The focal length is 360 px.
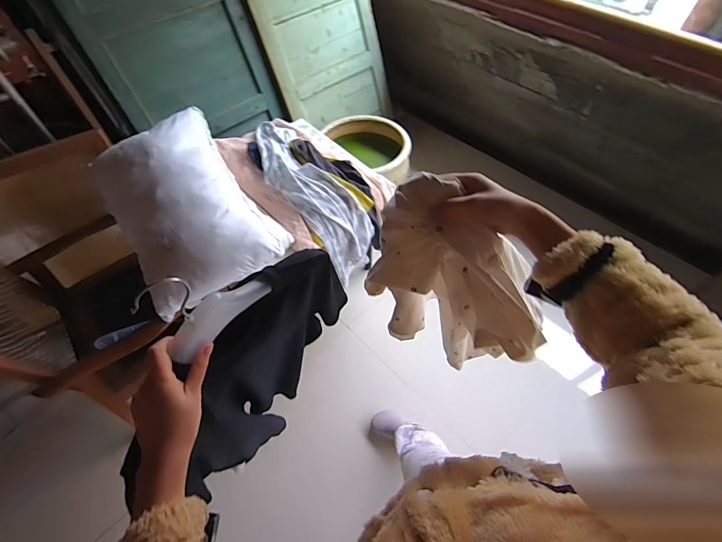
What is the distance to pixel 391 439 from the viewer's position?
4.544ft

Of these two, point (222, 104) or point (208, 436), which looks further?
point (222, 104)

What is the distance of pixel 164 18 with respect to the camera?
1.510 metres

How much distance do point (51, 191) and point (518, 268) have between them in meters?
1.747

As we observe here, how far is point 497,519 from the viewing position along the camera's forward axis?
23.1cm

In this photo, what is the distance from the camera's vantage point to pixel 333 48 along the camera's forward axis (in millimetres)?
2031

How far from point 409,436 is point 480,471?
102.0 centimetres

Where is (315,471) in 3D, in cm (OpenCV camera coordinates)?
(-20.4, 89.5, 161.7)

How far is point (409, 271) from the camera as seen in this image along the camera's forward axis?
0.543 m

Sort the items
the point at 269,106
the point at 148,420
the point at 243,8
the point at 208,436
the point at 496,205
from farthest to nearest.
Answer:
the point at 269,106 > the point at 243,8 > the point at 208,436 > the point at 496,205 > the point at 148,420

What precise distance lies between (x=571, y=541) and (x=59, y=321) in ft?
5.341

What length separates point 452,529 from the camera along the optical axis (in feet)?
0.905

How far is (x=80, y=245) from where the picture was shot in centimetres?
151.5

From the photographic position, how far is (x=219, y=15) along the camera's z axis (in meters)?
1.640

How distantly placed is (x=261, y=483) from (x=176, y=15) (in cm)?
203.3

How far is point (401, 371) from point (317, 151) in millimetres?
981

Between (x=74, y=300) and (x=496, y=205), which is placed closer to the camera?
(x=496, y=205)

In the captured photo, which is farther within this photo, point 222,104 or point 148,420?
point 222,104

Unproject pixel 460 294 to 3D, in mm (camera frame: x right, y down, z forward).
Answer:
(148, 35, 537)

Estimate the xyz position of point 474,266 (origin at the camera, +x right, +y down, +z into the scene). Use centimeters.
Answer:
(14.6, -0.6, 46.6)

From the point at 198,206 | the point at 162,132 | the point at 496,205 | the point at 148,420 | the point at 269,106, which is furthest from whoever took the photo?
the point at 269,106

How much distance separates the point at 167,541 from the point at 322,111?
2150 mm

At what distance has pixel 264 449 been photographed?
160.2 centimetres
